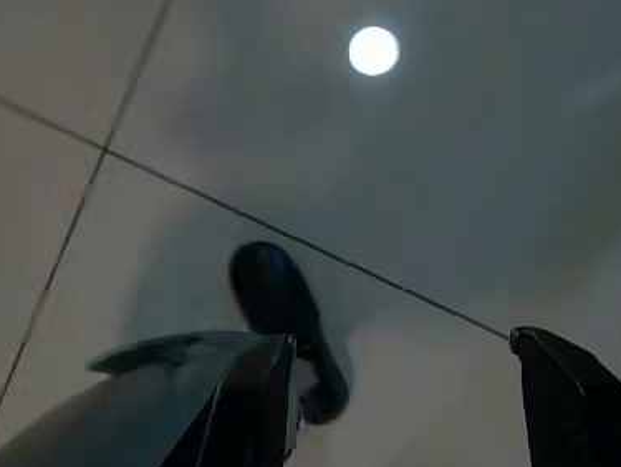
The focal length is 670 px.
Say the depth of the spot at 207,199. I need it in centimetres. A rough figure will do. Number only.
Answer:
67
how far away is the spot at 366,353 from the camera in this shot
I need it in centimetres. A rough figure will do. Number only.
Answer:
65
Please identify which of the spot at 555,375 and the spot at 182,154 is nearest the camera.
Answer:
spot at 555,375
The spot at 100,166 is how far from the camera in centimetres? A rough figure will do. Number only.
Answer:
69
